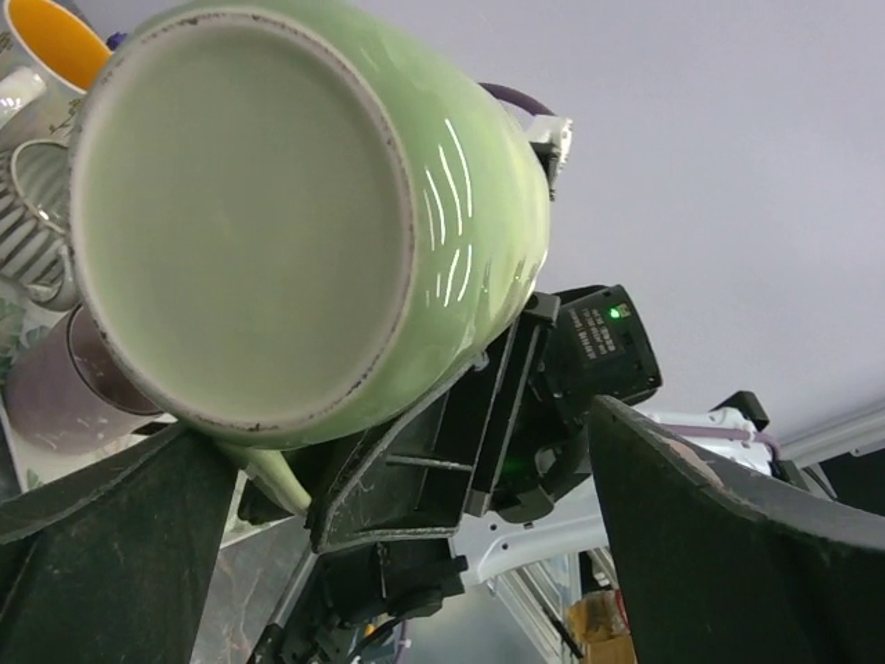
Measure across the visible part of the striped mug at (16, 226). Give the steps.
Actual size ≈ 9.3 cm
Opposite edges: (10, 150), (22, 287)
Size in pixels = √((22 − 10)² + (287 − 150)²) = 138 px
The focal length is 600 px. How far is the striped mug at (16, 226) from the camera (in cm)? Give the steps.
Depth = focal length × actual size / size in pixels = 600 × 9.3 / 138 = 40.4 cm
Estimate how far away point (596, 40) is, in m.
0.628
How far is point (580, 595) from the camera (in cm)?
115.0
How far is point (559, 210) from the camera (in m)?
0.696
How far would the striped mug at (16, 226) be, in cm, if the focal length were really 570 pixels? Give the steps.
Depth = focal length × actual size / size in pixels = 570 × 9.3 / 138 = 38.4 cm
